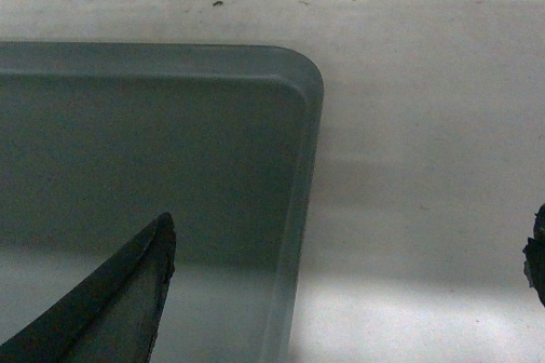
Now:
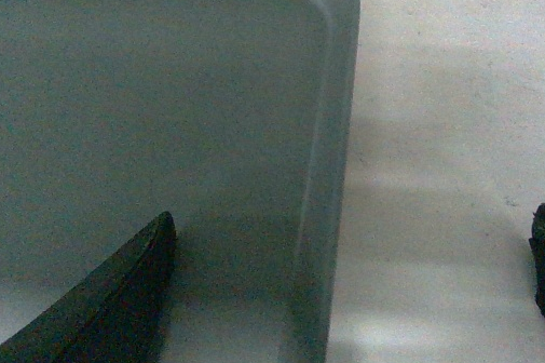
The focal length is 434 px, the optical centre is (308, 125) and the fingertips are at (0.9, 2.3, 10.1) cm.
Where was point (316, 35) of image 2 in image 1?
[297, 110]
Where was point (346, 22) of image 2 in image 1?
[316, 102]
